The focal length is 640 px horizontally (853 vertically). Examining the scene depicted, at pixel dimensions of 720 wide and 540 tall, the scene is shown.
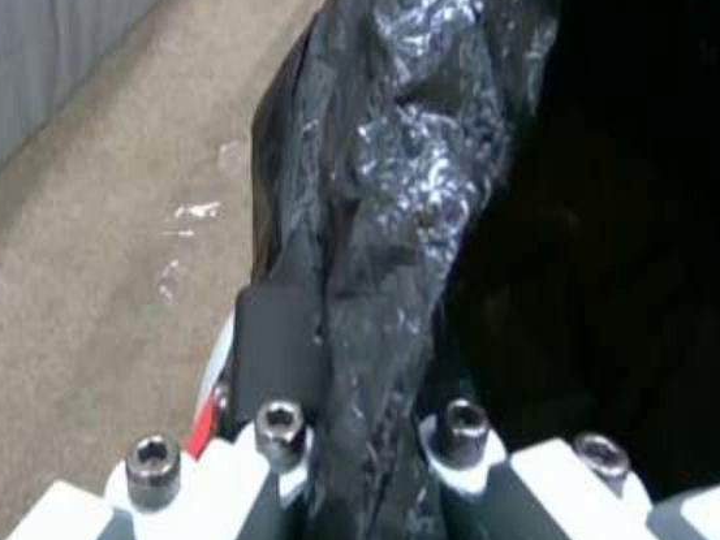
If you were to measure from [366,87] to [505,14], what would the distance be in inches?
1.10

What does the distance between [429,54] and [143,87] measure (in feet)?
2.11

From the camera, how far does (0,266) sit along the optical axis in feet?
1.74

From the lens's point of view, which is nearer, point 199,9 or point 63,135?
point 63,135

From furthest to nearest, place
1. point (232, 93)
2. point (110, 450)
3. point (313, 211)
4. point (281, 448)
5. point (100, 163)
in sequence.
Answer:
1. point (232, 93)
2. point (100, 163)
3. point (110, 450)
4. point (313, 211)
5. point (281, 448)

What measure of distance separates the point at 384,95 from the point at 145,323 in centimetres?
47.6

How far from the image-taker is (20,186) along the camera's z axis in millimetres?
578

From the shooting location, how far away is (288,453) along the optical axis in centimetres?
9.7

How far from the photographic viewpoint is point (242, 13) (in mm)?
802

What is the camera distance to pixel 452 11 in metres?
0.12

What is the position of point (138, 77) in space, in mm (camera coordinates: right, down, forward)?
(-253, -166, 698)

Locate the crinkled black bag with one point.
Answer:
(391, 172)

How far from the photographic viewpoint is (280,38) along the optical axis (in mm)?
798

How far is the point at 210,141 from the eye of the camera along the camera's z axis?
677mm

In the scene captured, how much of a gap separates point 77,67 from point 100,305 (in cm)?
21.5

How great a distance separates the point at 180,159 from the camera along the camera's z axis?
2.141 feet

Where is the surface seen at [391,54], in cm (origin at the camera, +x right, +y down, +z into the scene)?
(0.5, -2.9, 11.5)

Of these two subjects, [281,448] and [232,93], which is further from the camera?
[232,93]
